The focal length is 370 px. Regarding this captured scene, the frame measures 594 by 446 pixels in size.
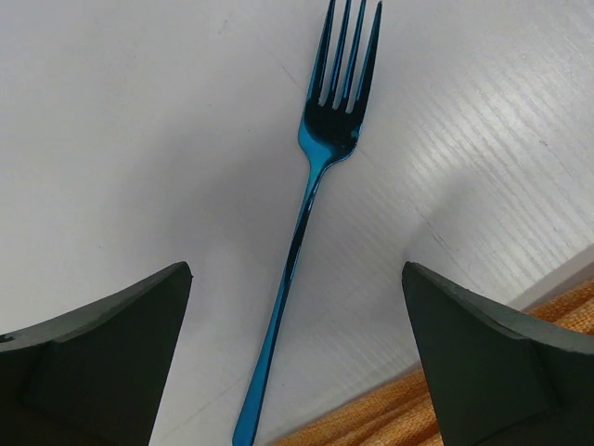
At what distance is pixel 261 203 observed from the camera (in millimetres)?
159

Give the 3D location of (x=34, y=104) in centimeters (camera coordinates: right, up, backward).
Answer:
(-12.5, 5.9, -17.1)

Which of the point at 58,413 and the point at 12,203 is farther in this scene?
the point at 12,203

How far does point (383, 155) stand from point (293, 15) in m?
0.063

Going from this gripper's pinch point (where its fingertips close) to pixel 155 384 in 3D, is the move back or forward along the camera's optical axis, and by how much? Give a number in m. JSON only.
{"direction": "back", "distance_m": 0.034}

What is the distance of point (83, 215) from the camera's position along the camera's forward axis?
0.180 m

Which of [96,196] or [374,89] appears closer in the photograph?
[374,89]

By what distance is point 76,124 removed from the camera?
169mm

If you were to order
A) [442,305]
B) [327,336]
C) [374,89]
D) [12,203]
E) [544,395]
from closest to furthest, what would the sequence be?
[544,395] < [442,305] < [374,89] < [327,336] < [12,203]

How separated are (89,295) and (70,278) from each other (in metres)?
0.014

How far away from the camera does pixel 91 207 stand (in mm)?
178

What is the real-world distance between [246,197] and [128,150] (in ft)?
0.196

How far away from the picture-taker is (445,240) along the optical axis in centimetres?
14.6

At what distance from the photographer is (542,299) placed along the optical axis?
0.143m

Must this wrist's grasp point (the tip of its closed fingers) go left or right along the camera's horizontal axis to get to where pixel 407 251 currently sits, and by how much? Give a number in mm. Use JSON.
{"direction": "right", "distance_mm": 47}

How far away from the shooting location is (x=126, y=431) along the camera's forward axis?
9.6 cm

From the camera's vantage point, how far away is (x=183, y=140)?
0.159 metres

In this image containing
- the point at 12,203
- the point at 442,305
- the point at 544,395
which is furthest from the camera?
the point at 12,203

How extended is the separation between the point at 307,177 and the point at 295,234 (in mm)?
25

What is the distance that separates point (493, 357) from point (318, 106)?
0.105m

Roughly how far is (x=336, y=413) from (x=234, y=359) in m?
0.057

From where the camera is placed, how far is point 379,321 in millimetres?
161

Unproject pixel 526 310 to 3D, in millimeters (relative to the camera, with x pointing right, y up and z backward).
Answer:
(92, -33, -146)

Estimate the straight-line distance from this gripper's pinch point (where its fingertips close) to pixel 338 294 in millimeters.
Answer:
25

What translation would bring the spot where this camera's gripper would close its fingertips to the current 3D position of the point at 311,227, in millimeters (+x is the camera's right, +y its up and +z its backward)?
(7, 18, -7)

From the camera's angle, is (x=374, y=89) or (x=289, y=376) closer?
(x=374, y=89)

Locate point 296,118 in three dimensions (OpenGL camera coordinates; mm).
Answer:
(-1, 44, -147)
